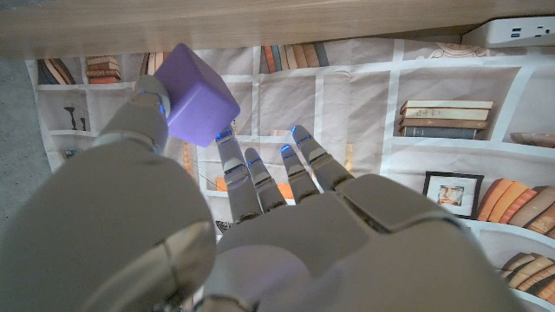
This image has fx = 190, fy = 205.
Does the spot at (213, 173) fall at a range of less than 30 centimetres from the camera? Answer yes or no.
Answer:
No.
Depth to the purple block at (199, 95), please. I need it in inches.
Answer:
4.5 inches.
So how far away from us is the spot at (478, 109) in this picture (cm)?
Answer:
38.6 centimetres.
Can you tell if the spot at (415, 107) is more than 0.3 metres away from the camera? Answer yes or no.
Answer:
Yes.
